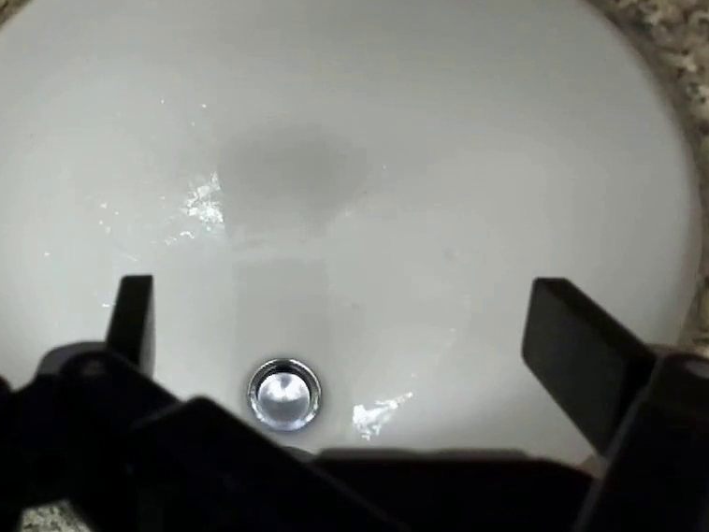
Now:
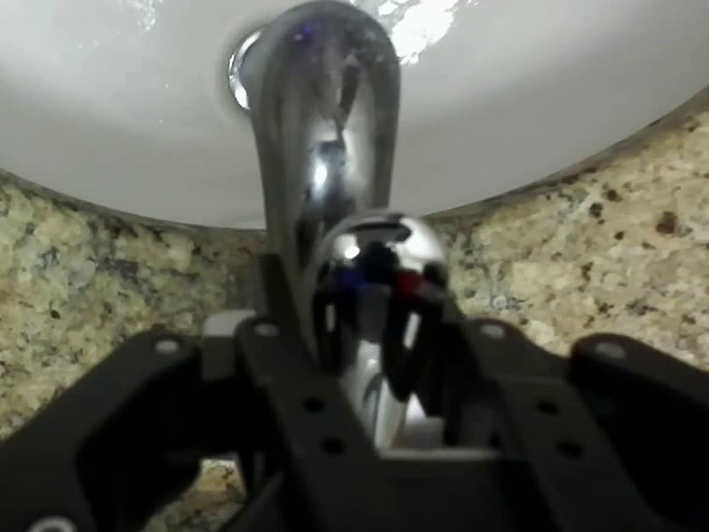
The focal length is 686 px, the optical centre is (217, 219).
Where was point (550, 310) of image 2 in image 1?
out of view
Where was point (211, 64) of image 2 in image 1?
hidden
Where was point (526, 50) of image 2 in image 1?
[435, 436]
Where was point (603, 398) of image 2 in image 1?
on the gripper
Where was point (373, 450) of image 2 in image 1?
on the gripper
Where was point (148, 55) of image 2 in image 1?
hidden
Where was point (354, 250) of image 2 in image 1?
out of view
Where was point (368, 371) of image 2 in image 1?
out of view
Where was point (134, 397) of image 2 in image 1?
on the gripper
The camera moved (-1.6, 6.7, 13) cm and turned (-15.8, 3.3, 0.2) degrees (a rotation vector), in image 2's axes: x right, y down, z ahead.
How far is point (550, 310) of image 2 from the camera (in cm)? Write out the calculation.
Same point in image 1: out of view, so can't triangulate
Depth by eye: about 24.9 cm
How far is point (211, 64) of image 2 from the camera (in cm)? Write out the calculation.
Same point in image 1: hidden, so can't triangulate
Depth by eye: about 23.4 cm
